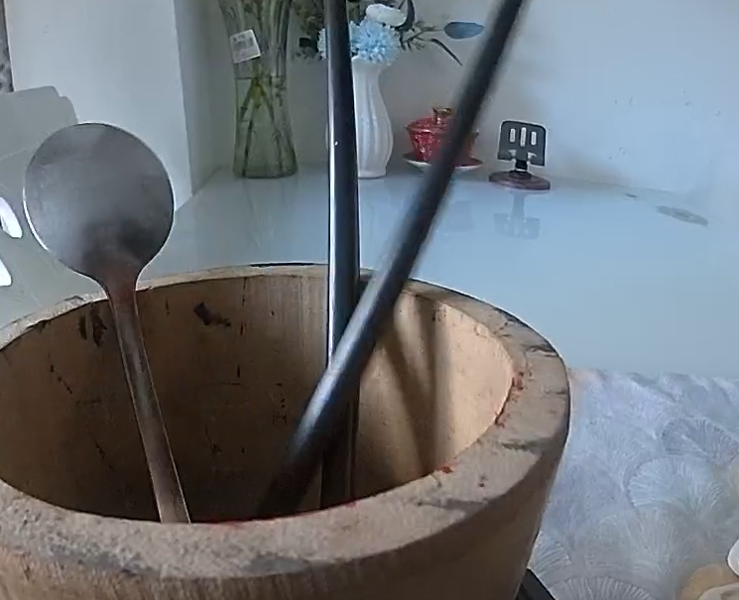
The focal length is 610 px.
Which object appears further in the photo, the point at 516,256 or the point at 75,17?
the point at 75,17

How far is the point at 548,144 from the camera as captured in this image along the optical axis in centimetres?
101.3

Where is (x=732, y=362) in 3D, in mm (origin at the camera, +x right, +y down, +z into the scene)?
(276, 33, 399)

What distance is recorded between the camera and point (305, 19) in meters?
0.864

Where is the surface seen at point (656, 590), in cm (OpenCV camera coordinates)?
(11.9, 10.5, 20.2)

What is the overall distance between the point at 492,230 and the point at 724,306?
27.2cm

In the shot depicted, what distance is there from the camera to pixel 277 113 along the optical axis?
0.871 m

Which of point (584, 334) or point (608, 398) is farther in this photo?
point (584, 334)

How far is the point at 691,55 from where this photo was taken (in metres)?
0.955

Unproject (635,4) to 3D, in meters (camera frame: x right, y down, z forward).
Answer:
(0.497, -0.531, 0.926)

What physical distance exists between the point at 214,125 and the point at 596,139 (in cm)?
64.6

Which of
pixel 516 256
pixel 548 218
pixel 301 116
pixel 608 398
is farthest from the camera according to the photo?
pixel 301 116

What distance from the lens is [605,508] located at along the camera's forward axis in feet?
0.815

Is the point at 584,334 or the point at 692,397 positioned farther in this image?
the point at 584,334

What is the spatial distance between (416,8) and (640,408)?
0.792m

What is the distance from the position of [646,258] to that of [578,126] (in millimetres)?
456

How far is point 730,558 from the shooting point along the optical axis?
0.215m

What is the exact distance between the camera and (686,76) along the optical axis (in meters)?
0.972

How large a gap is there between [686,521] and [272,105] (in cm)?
78.1

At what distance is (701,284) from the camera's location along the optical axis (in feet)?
1.863

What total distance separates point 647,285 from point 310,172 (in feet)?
1.923

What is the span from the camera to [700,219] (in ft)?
2.911

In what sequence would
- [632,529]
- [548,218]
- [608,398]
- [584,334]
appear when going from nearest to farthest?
[632,529] → [608,398] → [584,334] → [548,218]
